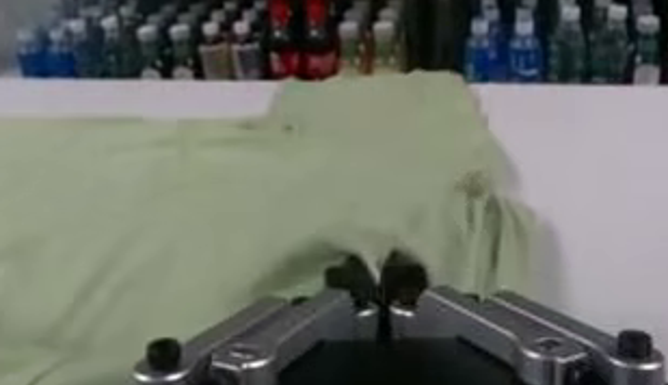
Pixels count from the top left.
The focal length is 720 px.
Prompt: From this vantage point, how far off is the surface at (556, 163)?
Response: 50.7 cm.

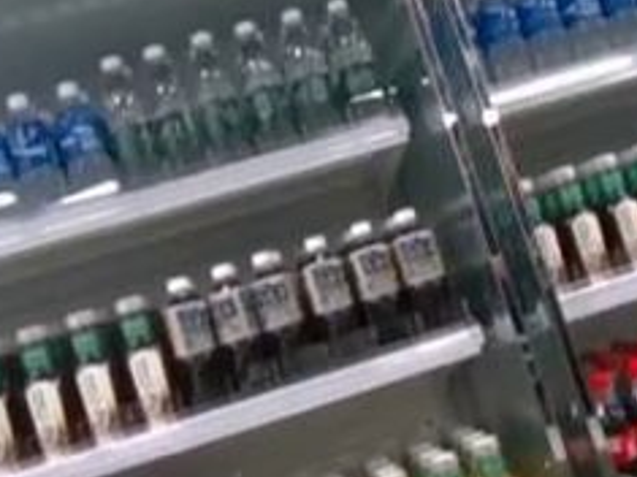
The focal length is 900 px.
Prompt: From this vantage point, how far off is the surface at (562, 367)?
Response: 119.2 cm.

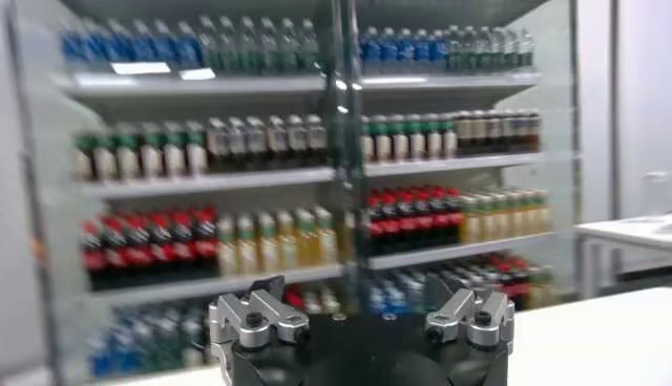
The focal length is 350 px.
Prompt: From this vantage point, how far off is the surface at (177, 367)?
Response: 118.1 cm.

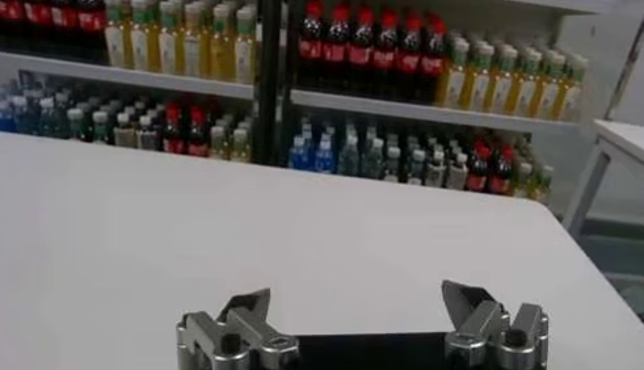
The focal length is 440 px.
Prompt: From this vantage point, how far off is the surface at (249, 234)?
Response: 48.1 cm.

